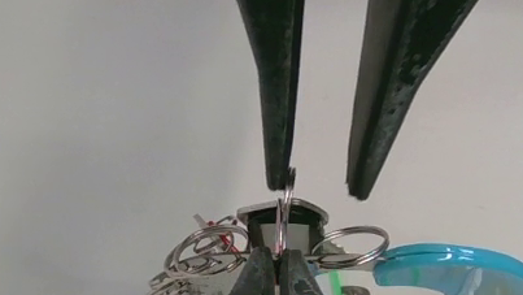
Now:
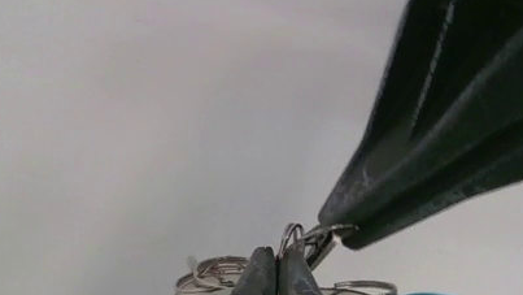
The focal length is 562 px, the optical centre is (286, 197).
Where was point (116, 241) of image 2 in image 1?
[112, 177]
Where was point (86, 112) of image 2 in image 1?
[64, 53]
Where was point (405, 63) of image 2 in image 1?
moved
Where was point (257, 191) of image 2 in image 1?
[236, 100]
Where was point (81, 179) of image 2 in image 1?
[71, 123]
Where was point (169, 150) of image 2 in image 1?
[147, 74]
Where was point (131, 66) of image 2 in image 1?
out of view
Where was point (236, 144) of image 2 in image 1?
[211, 54]
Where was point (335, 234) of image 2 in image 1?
moved
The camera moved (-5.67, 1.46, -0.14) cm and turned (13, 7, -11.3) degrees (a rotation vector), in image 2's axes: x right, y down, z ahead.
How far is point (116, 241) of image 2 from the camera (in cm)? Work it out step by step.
Match in image 1: (112, 177)
Lens distortion: small
Corrected for the turn = (112, 177) rotated by (-13, -7, 11.3) degrees = (26, 264)
Parallax in x = 26 - 116 = -90 px
Pixels from centre = 26 - 286 = -260 px
Depth = (focal length × move right - pixels from centre × move ahead) / parallax = (562 × (-5.67) - (-260) × (-0.14)) / (-90) = (-3186.54 - 36.4) / (-90) = -3222.94 / (-90) = 35.8 cm
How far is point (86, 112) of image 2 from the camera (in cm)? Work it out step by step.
Match in image 1: (64, 53)
Lens distortion: small
Corrected for the turn = (64, 53) rotated by (-13, -7, 11.3) degrees = (13, 131)
Parallax in x = 13 - 86 = -73 px
Pixels from centre = 13 - 286 = -273 px
Depth = (focal length × move right - pixels from centre × move ahead) / parallax = (562 × (-5.67) - (-273) × (-0.14)) / (-73) = (-3186.54 - 38.22) / (-73) = -3224.76 / (-73) = 44.2 cm
